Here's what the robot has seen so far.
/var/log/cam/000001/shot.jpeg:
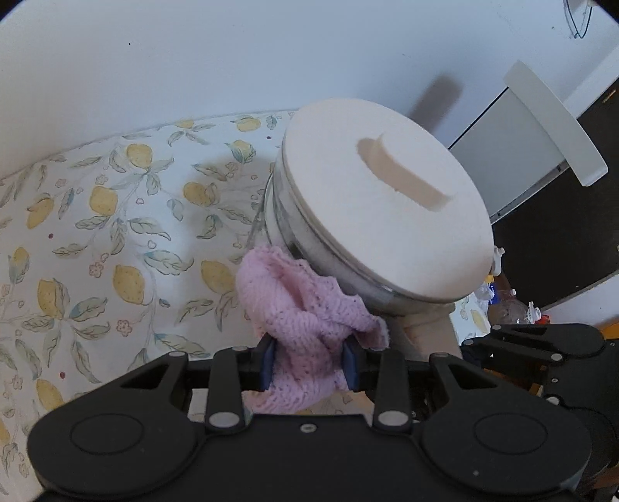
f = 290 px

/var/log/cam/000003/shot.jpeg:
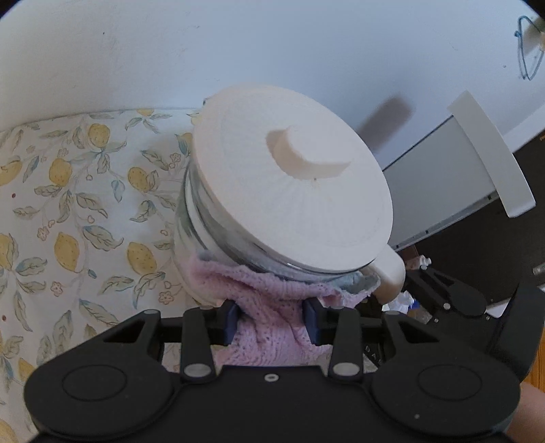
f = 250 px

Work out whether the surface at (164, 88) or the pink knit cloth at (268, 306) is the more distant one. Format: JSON {"answer": "surface at (164, 88)"}
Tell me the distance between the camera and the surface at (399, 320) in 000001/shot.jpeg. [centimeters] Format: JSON {"answer_cm": 14.6}
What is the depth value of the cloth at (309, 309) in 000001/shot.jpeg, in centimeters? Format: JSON {"answer_cm": 11.9}
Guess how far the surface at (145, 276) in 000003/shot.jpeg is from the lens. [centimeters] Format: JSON {"answer_cm": 23.7}
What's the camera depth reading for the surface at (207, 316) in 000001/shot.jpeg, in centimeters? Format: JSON {"answer_cm": 25.0}
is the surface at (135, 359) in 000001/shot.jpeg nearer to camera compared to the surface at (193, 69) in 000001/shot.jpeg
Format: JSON {"answer": true}
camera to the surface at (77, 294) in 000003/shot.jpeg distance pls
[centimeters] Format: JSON {"answer_cm": 19.3}
